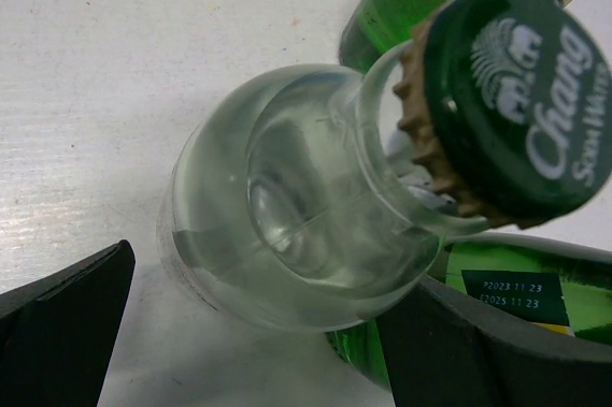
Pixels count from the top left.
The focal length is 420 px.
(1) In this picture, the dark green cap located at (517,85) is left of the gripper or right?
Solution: Right
